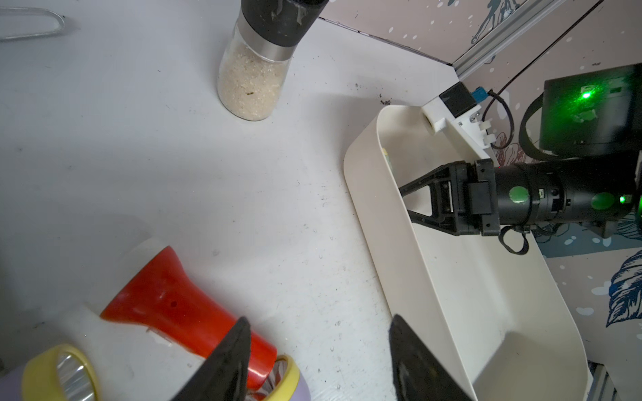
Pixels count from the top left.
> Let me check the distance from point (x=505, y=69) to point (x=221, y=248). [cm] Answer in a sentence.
The vector from point (x=505, y=69) to point (x=221, y=248) has a length of 75.6cm.
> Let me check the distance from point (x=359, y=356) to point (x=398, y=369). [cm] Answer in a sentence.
The vector from point (x=359, y=356) to point (x=398, y=369) has a length of 17.6cm.
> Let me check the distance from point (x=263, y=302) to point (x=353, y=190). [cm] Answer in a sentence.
The vector from point (x=263, y=302) to point (x=353, y=190) has a length of 14.4cm.
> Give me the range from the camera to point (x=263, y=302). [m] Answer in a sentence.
Point (x=263, y=302) is at a depth of 0.202m.
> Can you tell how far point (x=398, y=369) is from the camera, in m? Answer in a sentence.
The distance from the camera to point (x=398, y=369) is 0.082m.
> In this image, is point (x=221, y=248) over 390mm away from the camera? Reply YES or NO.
NO
